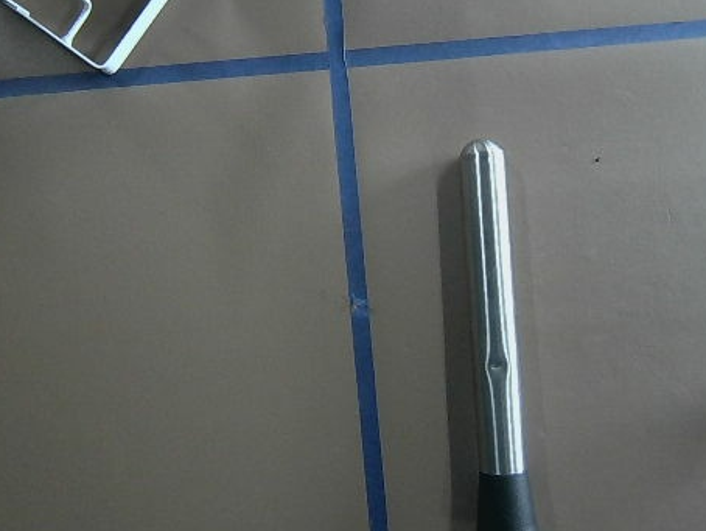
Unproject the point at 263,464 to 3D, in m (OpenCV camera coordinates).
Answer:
(-0.048, 0.106, 0.393)

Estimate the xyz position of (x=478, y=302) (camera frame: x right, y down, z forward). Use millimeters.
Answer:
(66, 20, 379)

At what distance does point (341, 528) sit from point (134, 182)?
8.49 inches

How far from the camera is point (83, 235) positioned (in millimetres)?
393

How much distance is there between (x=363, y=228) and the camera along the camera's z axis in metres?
0.39

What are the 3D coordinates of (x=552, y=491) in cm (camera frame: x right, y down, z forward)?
(10.8, 12.1, 39.0)

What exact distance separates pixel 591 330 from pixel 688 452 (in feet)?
0.28

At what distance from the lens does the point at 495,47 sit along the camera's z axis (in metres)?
0.39

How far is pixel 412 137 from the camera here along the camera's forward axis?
1.277ft

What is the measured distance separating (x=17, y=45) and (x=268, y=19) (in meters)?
0.14

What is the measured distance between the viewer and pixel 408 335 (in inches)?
15.38

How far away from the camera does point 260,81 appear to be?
390 mm

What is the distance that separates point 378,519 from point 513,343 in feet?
0.39

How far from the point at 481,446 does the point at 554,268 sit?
0.10m

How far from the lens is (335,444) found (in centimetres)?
39.2

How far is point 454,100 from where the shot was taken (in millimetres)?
388

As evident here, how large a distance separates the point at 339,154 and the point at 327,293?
7.5cm

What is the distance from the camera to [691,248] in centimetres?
38.7
